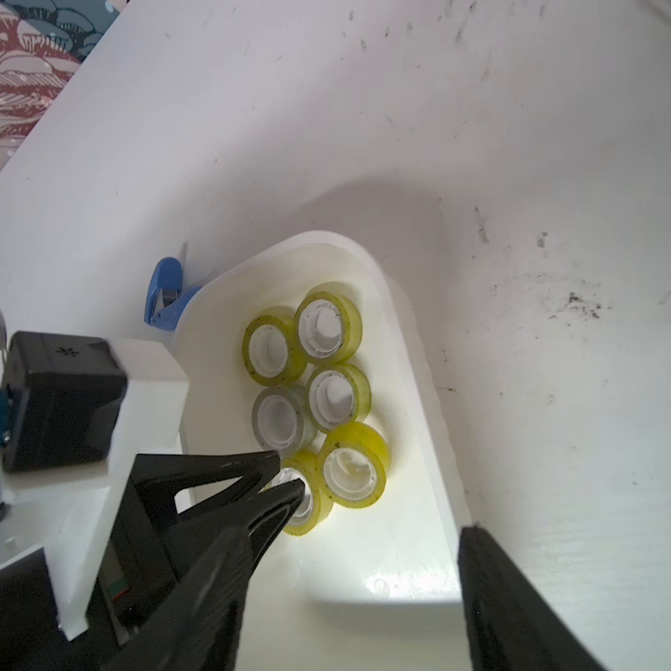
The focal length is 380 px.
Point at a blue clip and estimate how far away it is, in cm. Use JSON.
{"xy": [168, 278], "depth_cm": 33.2}
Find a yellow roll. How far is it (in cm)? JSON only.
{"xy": [354, 455], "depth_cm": 23.2}
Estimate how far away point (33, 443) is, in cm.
10.9
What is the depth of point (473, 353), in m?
0.219
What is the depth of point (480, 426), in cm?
21.7
